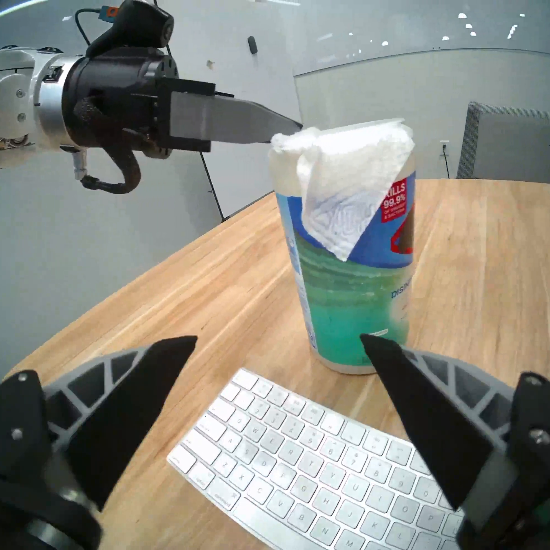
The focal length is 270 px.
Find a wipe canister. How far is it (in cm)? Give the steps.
Pixel: (356, 297)
Endpoints: (289, 251), (412, 253)
Size in the image = √((412 − 289)² + (253 − 251)²) = 123 px
Physical size ≈ 9.5 cm
Distance from the camera = focal length × physical size / size in the image = 270 × 9.5 / 123 = 20.9 cm
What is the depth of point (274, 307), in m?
0.379
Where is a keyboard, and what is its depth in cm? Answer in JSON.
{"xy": [304, 476], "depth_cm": 18.7}
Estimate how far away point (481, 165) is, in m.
0.768
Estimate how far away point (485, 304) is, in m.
0.293
